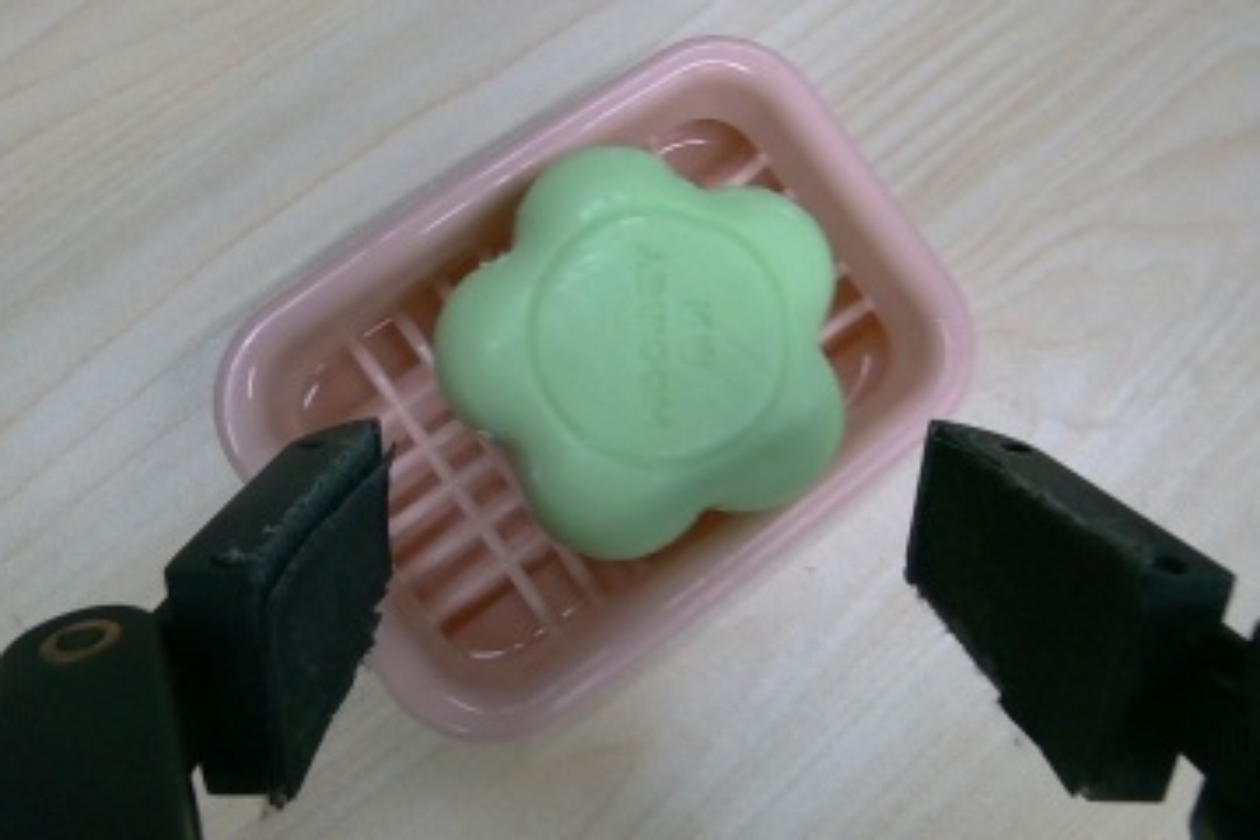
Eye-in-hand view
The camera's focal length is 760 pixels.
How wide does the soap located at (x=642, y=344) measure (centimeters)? 6.1 cm
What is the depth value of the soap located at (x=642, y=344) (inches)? 4.4 in
